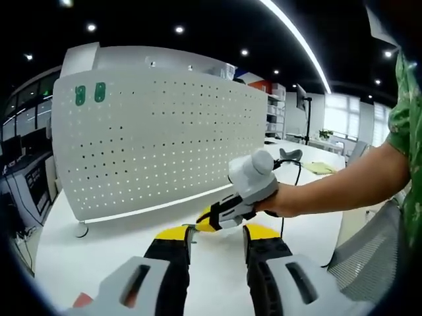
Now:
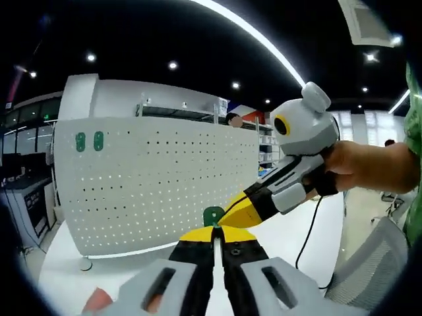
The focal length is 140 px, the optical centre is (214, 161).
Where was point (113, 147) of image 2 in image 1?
[116, 98]
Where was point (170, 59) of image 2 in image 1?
[177, 23]
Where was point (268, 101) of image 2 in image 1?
[276, 72]
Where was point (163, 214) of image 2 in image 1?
[165, 169]
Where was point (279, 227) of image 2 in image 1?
hidden
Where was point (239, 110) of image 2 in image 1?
[246, 77]
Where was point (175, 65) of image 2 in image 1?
[181, 29]
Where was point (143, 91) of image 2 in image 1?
[147, 56]
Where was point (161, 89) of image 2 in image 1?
[166, 53]
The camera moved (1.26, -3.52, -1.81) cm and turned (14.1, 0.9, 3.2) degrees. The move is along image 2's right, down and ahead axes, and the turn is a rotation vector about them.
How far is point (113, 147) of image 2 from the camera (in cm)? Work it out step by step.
Match in image 1: (116, 98)
Lens distortion: too large to triangulate
Depth by eye ≈ 26.2 cm
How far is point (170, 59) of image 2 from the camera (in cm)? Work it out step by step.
Match in image 1: (177, 23)
Lens distortion: too large to triangulate
Depth by eye ≈ 216.0 cm
